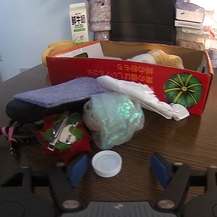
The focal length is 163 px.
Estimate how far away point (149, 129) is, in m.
0.22
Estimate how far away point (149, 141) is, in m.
0.20
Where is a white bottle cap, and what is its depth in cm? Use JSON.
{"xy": [106, 163], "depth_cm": 16.0}
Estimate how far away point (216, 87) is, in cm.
34.5
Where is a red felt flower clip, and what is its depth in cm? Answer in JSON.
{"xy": [65, 135], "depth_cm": 16.2}
